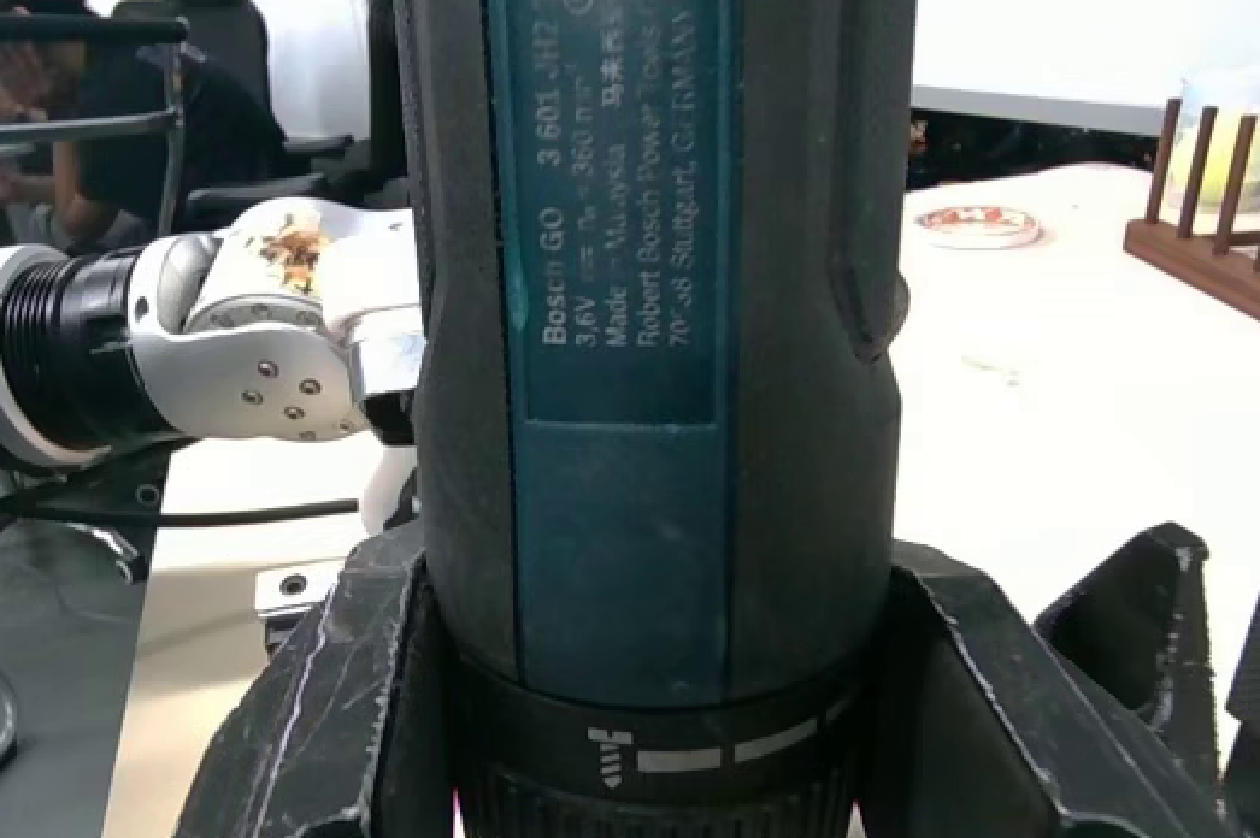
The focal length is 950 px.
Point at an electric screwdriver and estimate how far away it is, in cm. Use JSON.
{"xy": [658, 63], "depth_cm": 5.8}
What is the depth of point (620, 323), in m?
0.061
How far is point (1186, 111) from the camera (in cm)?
59.0
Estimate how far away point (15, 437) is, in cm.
26.2
